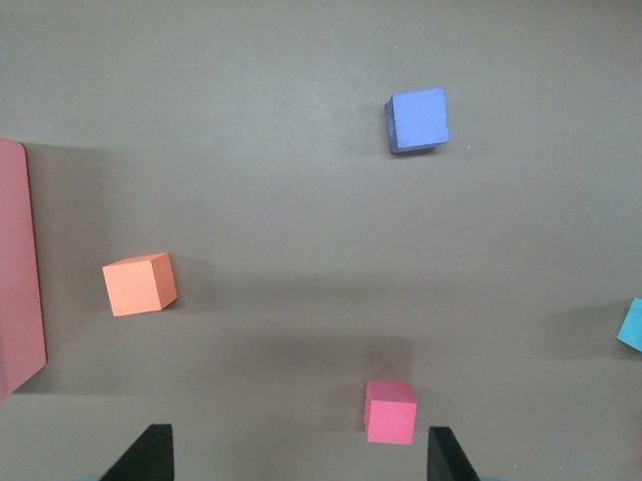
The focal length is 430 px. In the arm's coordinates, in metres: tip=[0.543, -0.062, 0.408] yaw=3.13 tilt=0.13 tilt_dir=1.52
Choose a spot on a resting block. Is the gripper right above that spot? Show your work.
Resting block: at (391, 406)
Going straight down, the gripper lands at: (322, 252)
Error right in the picture ≈ 0.083 m
Error up in the picture ≈ -0.189 m
Picture right, in the arm's axes = (cos(yaw), sin(yaw)) = (cos(3.13), sin(3.13)) = (-1.000, 0.012)
Picture up, in the arm's axes = (-sin(yaw), cos(yaw)) = (-0.012, -1.000)
Move = error right × picture right + error up × picture up = 0.083 × (-1.000, 0.012) + (-0.189) × (-0.012, -1.000) = (-0.081, 0.190) m
Goal = tip + move = (0.543, -0.062) + (-0.081, 0.190) = (0.462, 0.128) m
Distance to move = √((-0.081)² + 0.190²) = 0.207 m
Lined up (within 0.02 m)? 0.207 ≥ 0.02, so no
